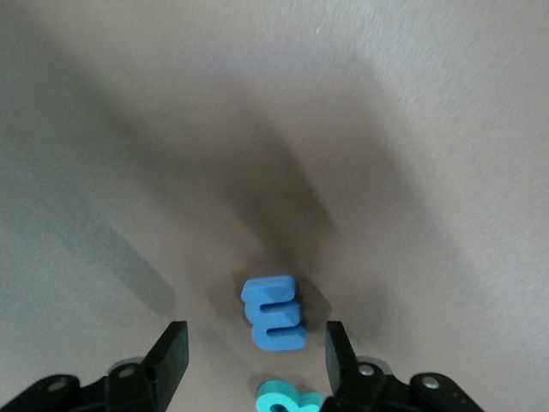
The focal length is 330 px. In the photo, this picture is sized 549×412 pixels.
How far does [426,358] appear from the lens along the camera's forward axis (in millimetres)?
157

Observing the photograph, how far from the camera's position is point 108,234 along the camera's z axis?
5.85 inches

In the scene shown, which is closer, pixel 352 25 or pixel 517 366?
pixel 352 25

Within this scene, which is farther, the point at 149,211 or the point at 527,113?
the point at 149,211

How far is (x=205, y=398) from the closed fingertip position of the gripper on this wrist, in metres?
0.055

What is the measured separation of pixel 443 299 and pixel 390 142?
7.5 centimetres

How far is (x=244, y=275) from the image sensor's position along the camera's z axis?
150 millimetres

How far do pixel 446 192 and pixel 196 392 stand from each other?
162mm

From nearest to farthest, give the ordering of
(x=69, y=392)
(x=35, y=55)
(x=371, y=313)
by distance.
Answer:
(x=69, y=392)
(x=35, y=55)
(x=371, y=313)

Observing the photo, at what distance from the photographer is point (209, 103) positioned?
0.123 meters

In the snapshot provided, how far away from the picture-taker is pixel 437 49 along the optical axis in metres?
0.109

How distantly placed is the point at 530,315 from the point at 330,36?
0.467ft

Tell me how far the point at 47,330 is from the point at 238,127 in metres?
0.151

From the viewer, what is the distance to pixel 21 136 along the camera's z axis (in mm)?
135

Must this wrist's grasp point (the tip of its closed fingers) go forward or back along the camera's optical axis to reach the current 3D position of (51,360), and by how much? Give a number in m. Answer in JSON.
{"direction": "forward", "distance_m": 0.019}

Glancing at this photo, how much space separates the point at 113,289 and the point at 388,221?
0.430 ft

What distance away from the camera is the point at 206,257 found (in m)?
0.148

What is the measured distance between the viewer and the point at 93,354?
0.585 feet

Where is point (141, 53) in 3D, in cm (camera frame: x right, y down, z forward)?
(-4.9, -5.6, 11.8)

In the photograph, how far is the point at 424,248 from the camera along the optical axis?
5.36 inches

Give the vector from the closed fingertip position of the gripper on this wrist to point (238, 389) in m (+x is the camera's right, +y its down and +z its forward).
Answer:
(-0.011, 0.034, 0.013)

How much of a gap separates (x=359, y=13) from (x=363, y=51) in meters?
0.012

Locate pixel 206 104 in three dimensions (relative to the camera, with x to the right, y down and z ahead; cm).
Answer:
(-2.6, -3.9, 12.3)

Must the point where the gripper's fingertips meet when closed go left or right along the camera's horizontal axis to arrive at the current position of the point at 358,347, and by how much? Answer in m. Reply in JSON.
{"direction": "right", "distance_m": 0.049}

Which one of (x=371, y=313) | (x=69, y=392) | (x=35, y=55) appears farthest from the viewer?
(x=371, y=313)

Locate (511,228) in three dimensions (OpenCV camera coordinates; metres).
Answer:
(0.092, 0.007, 0.129)
